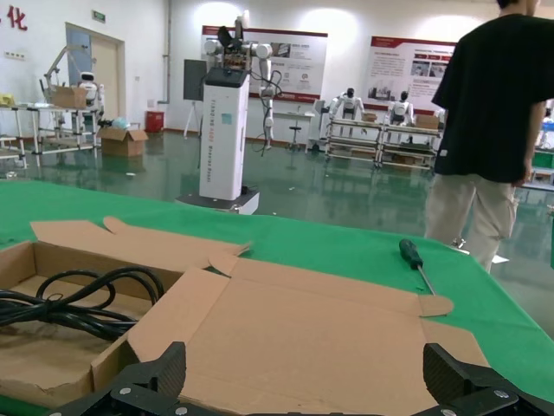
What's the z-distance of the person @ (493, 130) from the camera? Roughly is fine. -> 1.4 m or so.
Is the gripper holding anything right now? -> No, nothing is between its fingers
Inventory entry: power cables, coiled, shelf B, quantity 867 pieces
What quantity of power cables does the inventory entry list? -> 867 pieces
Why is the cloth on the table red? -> It isn't red; it's green
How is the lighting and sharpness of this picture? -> The room is brightly lit, but the image is a little soft and grainy.
